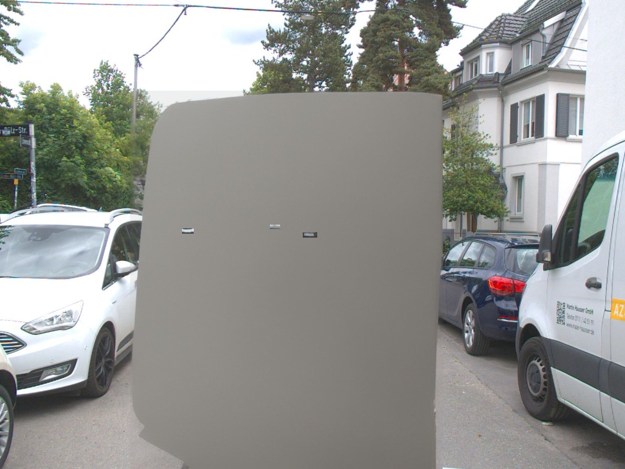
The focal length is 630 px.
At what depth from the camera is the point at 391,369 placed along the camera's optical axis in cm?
703

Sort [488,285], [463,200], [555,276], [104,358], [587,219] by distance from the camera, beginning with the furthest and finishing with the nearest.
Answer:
[463,200] → [488,285] → [104,358] → [555,276] → [587,219]

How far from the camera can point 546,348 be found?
5325 mm

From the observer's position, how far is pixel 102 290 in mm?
5947

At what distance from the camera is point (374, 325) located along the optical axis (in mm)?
10122

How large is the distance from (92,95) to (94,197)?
40.7 meters

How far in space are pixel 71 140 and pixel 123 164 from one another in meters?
4.59

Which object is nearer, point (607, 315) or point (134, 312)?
point (607, 315)

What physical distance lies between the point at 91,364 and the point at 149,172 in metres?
28.2

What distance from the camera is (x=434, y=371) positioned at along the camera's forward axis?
7128mm

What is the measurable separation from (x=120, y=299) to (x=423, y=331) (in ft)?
16.5

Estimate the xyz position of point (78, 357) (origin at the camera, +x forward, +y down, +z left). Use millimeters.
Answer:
(5321, 983, 1971)

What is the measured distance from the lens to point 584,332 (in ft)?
15.1

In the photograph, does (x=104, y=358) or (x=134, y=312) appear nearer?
(x=104, y=358)

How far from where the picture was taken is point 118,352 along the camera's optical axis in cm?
616

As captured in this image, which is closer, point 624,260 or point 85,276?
point 624,260

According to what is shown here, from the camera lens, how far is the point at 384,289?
15771 millimetres

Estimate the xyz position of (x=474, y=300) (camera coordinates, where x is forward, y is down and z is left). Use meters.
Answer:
(8.47, 0.85, -2.17)

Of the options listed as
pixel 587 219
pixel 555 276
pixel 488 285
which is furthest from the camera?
pixel 488 285

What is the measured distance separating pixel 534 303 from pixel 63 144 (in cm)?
2488

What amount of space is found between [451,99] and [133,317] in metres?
29.2

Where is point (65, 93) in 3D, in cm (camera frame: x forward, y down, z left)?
(2830, -601, 1108)

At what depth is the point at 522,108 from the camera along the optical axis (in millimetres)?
29487
